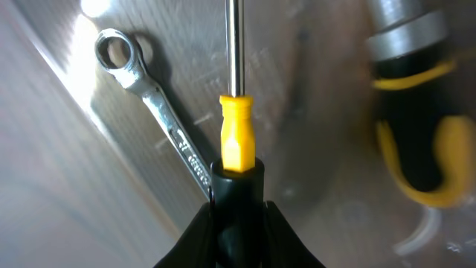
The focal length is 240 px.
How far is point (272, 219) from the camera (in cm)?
7.8
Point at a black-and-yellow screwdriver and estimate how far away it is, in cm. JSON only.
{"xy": [424, 125], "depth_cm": 10.1}
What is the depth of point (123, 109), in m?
0.129
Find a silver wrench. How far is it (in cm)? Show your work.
Pixel: (132, 77)
Endpoints: (100, 32), (201, 156)
Apparent size = sqrt((201 - 100)**2 + (156 - 32)**2) = 160 px
Physical size ~ 7.8 cm
Distance = focal length * physical size / apparent size = 240 * 7.8 / 160 = 11.7 cm
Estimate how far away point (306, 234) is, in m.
0.159
